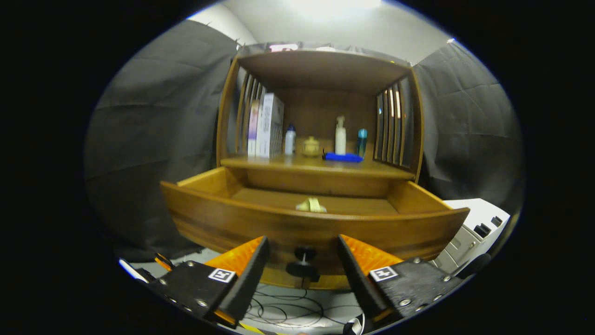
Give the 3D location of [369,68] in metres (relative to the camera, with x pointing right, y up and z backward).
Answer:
(0.219, 0.392, -0.341)

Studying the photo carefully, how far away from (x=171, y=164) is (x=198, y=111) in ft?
1.456

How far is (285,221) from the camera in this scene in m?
0.144

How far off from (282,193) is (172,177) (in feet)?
2.478

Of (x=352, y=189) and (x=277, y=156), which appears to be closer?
(x=352, y=189)

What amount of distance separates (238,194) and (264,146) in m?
0.201

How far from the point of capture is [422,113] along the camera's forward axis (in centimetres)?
28.6

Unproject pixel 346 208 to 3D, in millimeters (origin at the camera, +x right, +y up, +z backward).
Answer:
(119, -108, -389)

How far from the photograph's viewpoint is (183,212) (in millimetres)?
174

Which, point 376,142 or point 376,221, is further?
point 376,142

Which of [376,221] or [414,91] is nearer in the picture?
[376,221]

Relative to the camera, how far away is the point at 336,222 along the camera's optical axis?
0.451ft

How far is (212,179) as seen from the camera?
0.324m

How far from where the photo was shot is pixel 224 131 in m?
0.378

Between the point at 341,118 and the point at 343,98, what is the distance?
15.4 cm

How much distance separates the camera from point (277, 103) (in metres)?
0.507

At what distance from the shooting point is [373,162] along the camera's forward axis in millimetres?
575

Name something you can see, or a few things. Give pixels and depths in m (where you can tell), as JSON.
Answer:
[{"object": "teal bottle", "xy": [362, 142], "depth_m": 0.567}, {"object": "tall white pump bottle", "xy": [340, 136], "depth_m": 0.583}, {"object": "drawer", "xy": [311, 205]}, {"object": "small white bottle", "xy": [290, 139], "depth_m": 0.558}, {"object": "squat yellowish jar", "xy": [311, 146], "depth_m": 0.567}]
